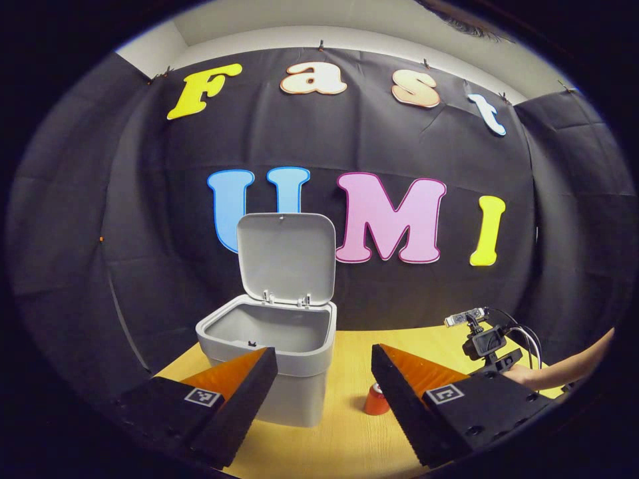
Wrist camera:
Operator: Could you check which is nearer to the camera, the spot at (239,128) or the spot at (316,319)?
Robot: The spot at (316,319).
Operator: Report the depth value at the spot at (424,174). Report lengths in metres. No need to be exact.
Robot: 0.59 m.
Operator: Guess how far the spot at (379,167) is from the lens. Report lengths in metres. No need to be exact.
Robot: 0.59 m.
